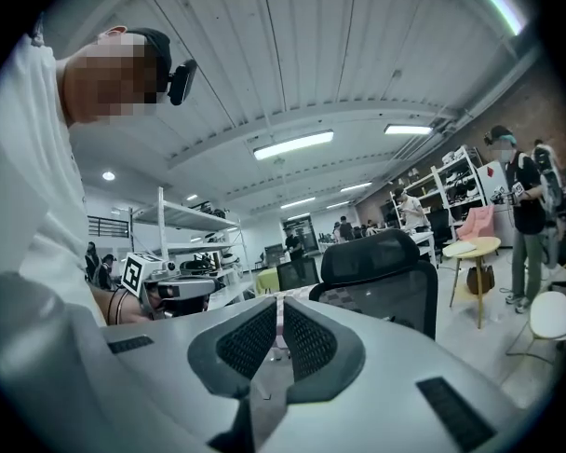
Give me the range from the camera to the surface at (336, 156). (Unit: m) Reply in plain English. The distance from the camera to the surface at (336, 156) is 3.10 meters.
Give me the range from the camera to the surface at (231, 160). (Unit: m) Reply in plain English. The distance from the camera to the surface at (231, 160) is 2.40 meters.
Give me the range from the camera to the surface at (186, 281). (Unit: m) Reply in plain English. The distance from the camera to the surface at (186, 281) is 0.21 meters.
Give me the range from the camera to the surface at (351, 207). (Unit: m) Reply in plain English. The distance from the camera to the surface at (351, 207) is 4.94 meters.
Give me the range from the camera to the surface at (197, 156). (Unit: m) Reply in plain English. The distance from the camera to the surface at (197, 156) is 1.74 meters.
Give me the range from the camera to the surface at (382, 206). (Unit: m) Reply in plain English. The distance from the camera to the surface at (382, 206) is 4.71 meters.
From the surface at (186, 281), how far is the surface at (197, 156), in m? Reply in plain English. From the surface at (186, 281) to the surface at (197, 156) it is 2.17 meters.
